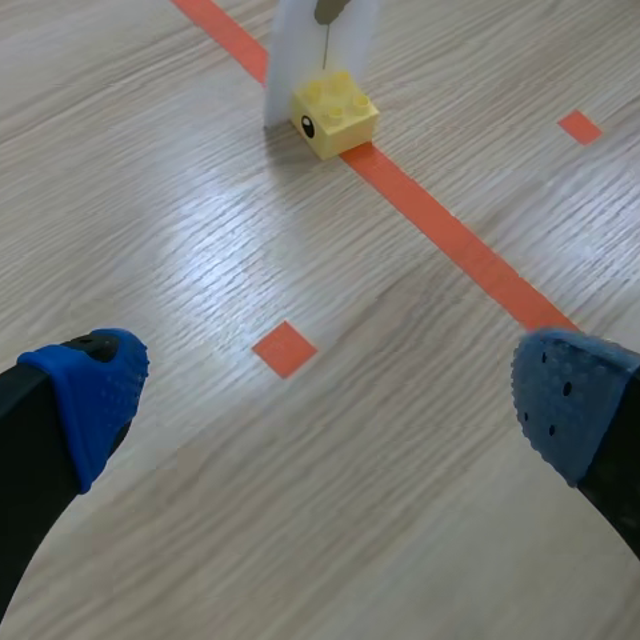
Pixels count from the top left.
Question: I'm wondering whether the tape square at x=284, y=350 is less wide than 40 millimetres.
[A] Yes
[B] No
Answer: [A]

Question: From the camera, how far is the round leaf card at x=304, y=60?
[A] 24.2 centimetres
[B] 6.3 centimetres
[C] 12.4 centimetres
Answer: [A]

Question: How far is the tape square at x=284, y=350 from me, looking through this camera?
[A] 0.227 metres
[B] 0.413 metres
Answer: [A]

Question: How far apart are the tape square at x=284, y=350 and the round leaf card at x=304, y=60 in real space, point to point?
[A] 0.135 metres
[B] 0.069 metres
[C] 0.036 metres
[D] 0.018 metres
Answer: [A]

